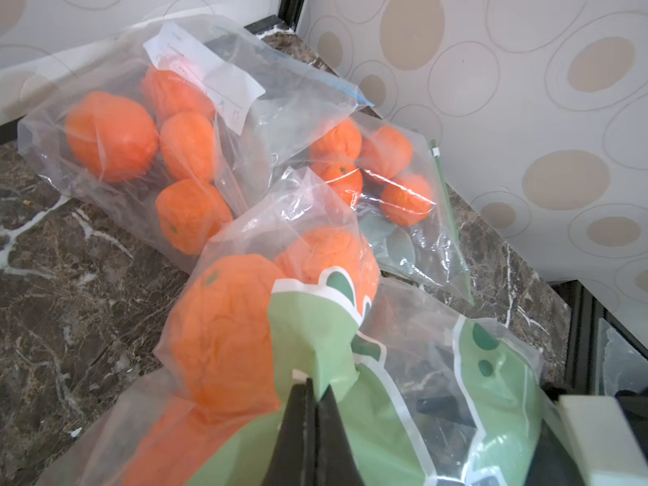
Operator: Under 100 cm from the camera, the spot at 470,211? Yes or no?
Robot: yes
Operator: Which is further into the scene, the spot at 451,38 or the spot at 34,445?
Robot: The spot at 451,38 is more distant.
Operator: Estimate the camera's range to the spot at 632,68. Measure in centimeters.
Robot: About 35.1 cm.
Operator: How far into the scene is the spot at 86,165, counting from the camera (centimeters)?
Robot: Maybe 22.5 cm.
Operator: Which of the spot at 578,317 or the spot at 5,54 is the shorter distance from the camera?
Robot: The closer one is the spot at 5,54.
